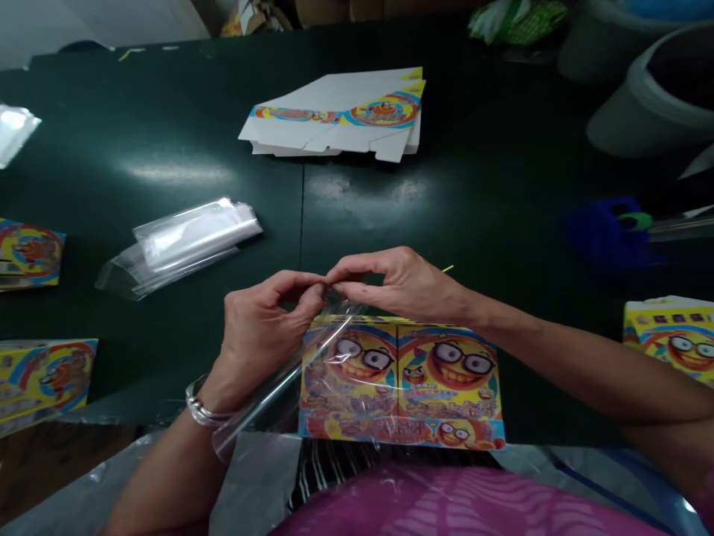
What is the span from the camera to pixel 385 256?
17.6cm

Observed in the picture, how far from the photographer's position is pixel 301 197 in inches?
18.31

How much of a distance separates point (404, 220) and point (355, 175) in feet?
0.538

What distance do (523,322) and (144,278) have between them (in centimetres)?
60.0

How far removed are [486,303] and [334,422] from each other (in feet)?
0.720

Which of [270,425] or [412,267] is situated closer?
[412,267]

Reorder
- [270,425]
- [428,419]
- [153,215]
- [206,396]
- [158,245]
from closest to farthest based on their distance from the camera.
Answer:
[206,396] < [428,419] < [270,425] < [158,245] < [153,215]

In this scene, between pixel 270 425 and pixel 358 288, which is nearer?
pixel 358 288

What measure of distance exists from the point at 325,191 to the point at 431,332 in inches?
15.40

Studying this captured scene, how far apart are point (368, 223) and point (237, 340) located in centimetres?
36.4

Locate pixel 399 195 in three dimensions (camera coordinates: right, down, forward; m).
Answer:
(0.082, -0.189, 0.472)

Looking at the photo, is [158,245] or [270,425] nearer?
[270,425]

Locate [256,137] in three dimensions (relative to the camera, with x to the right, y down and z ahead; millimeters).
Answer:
(-211, -362, 467)

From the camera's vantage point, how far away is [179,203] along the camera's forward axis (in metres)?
0.461

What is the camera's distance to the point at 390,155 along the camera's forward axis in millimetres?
460

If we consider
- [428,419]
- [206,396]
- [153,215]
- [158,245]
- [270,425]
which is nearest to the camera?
[206,396]

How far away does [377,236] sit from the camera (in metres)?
0.451

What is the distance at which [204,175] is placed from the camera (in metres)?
0.476

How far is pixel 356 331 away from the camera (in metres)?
0.255

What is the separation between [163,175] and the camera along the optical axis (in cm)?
47.5

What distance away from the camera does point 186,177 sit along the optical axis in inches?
18.75

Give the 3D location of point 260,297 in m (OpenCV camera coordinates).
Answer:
(-0.068, 0.027, 0.158)

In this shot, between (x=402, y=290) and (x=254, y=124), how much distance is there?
576mm
